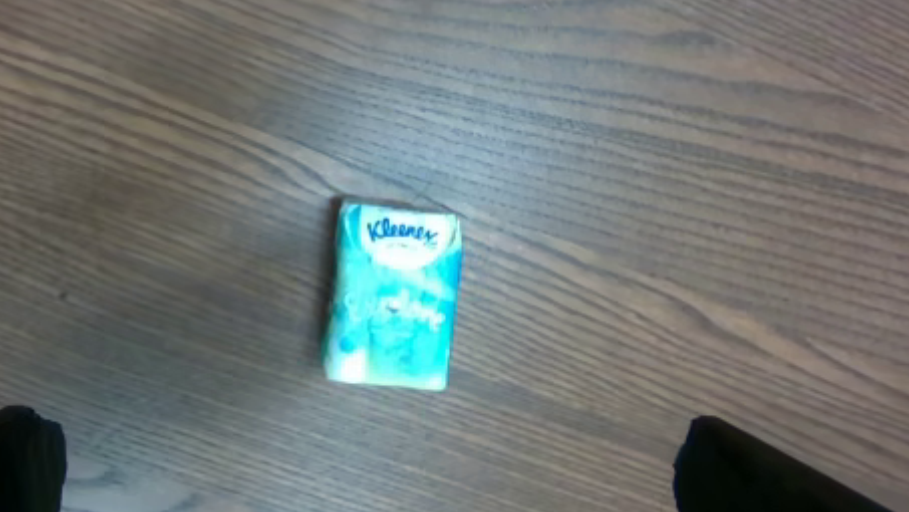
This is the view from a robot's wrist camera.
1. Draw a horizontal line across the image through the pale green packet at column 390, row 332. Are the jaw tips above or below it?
Below
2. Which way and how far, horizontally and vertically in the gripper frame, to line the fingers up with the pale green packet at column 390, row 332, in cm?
Right by 1.1 centimeters, down by 8.9 centimeters
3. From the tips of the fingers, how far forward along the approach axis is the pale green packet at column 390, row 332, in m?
0.149 meters
